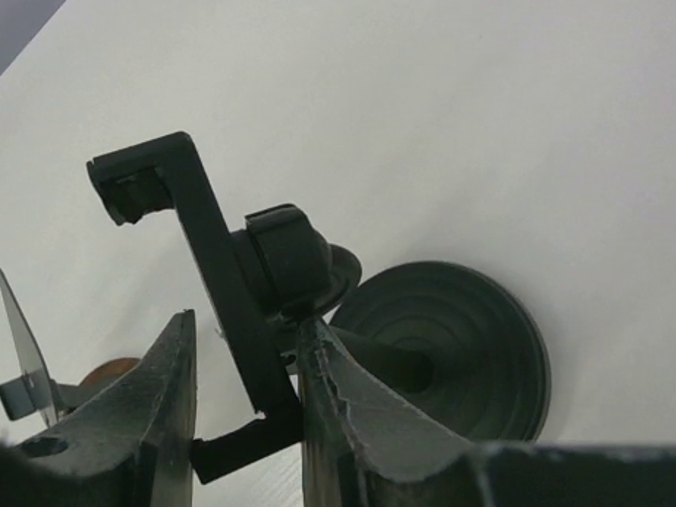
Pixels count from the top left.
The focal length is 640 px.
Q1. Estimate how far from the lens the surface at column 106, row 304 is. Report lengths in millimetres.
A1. 410

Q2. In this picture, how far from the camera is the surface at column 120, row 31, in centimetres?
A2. 49.3

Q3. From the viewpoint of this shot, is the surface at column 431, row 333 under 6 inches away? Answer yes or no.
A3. No

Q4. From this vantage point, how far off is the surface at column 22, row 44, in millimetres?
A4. 590

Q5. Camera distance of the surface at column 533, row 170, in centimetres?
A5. 34.4

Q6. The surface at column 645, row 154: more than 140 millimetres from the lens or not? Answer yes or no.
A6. Yes

